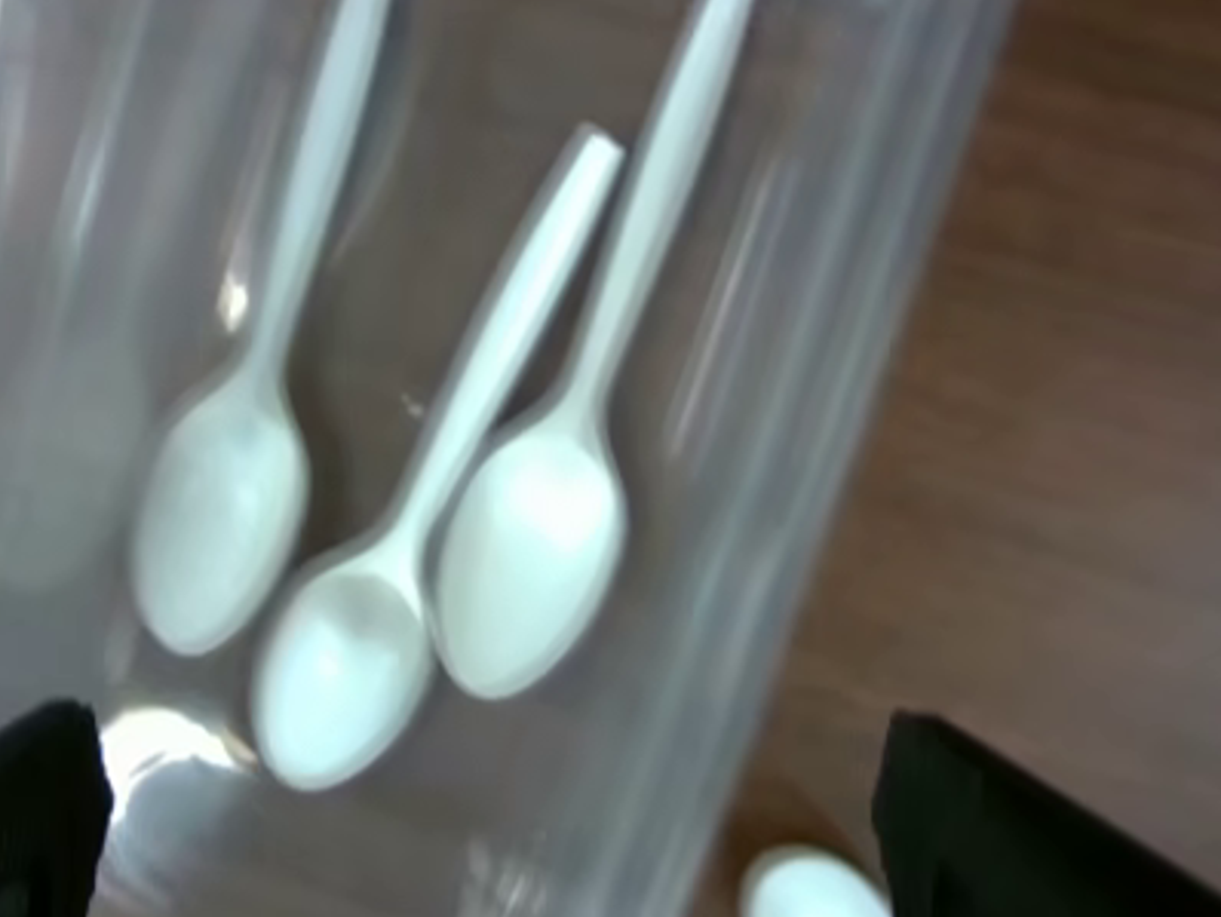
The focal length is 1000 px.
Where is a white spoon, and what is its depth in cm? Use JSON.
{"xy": [345, 667], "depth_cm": 22.8}
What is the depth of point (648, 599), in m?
0.235
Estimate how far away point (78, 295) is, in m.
0.241
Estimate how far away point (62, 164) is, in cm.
23.9
